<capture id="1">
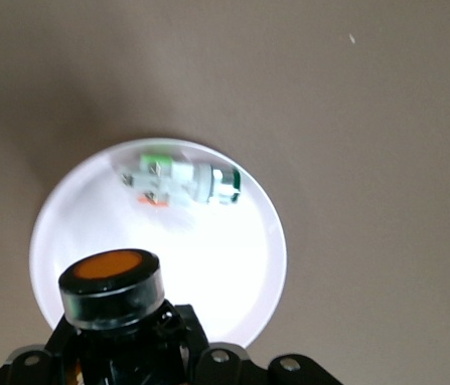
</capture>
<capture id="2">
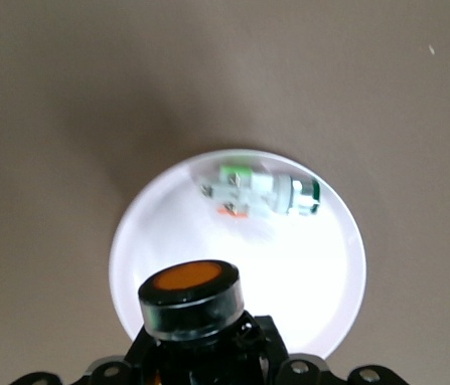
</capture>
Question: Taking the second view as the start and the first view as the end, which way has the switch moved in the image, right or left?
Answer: Left

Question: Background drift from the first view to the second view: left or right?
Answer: Right

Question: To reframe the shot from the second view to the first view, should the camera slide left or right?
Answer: Right

